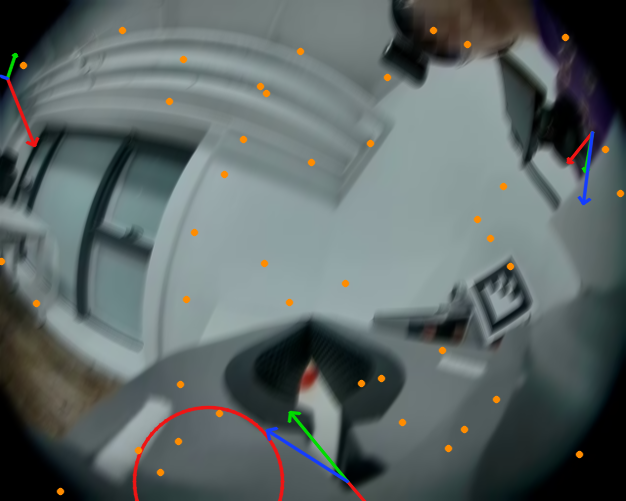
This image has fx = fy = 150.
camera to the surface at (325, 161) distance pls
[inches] 41.7
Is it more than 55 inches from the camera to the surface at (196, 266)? No
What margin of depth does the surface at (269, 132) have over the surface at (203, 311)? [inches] 8.8
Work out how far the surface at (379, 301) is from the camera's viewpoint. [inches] 23.2
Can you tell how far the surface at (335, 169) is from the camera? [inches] 43.0
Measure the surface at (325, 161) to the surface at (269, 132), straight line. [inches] 18.8
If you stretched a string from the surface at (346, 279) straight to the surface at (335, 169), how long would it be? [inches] 33.7
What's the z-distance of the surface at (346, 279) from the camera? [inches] 31.6
